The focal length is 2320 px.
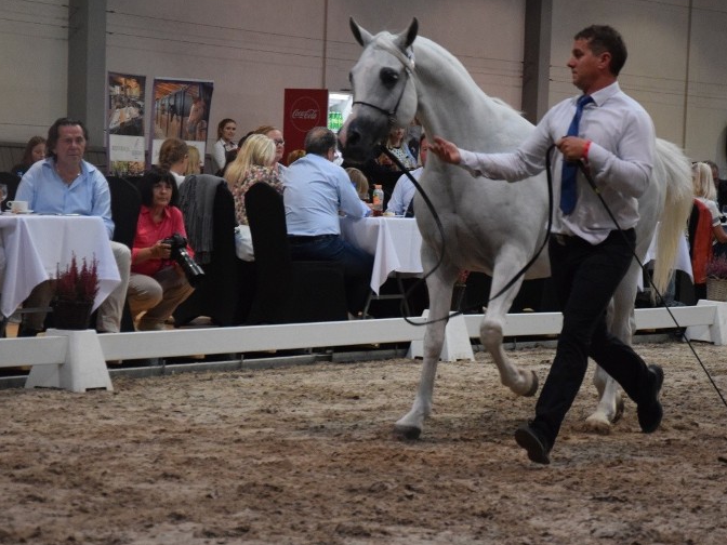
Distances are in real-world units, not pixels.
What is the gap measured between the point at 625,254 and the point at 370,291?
7.49m

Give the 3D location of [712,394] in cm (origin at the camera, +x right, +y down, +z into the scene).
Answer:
(196, 68, 1297)

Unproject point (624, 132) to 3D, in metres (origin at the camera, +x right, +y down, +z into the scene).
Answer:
(1.00, -0.53, 8.83)

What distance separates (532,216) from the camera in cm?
1045

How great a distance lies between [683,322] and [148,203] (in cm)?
490

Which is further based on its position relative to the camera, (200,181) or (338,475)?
(200,181)

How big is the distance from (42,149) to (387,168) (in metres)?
4.51

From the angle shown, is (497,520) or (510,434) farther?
(510,434)

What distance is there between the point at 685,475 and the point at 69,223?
201 inches

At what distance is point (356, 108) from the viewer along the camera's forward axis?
32.6 ft

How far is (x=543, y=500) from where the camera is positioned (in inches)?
304

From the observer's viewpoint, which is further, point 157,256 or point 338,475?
point 157,256

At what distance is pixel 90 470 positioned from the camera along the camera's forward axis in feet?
26.8

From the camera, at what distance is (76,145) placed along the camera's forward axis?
13787 mm

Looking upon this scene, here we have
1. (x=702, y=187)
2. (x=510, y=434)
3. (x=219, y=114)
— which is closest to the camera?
(x=510, y=434)

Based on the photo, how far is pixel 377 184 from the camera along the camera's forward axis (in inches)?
941

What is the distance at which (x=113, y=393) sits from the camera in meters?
12.1

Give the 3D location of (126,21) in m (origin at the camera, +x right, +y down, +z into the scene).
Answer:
(-2.89, -3.06, 28.19)

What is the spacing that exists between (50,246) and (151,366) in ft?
4.04

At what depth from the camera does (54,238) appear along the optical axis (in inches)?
500

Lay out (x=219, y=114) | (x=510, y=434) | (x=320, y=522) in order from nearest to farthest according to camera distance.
(x=320, y=522) < (x=510, y=434) < (x=219, y=114)

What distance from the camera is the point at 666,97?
134 feet

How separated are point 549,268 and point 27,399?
8.86 ft
